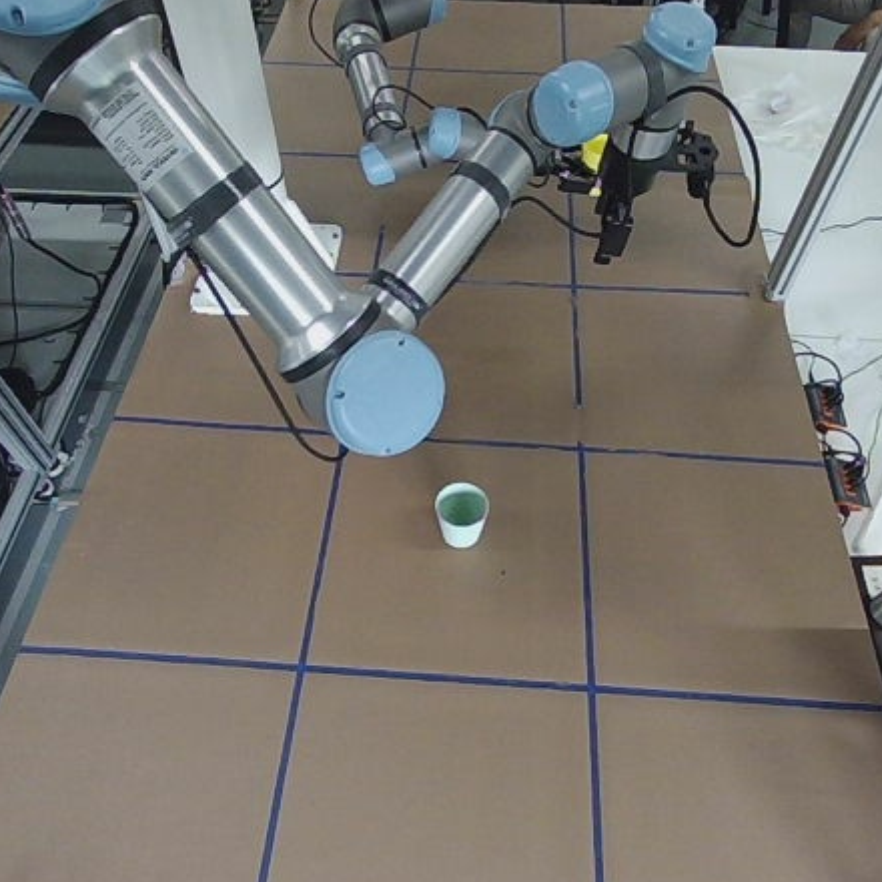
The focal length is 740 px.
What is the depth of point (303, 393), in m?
0.695
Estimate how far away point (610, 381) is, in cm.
132.9
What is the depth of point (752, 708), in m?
0.993
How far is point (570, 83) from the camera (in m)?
0.735
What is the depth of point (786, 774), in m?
0.943
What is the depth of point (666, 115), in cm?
82.1
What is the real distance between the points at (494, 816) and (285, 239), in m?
0.717
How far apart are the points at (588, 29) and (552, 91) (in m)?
1.595
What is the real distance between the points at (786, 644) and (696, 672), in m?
0.141
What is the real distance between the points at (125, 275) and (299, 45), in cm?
101.3
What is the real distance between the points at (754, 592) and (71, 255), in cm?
247.6
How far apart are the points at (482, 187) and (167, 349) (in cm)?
76.2
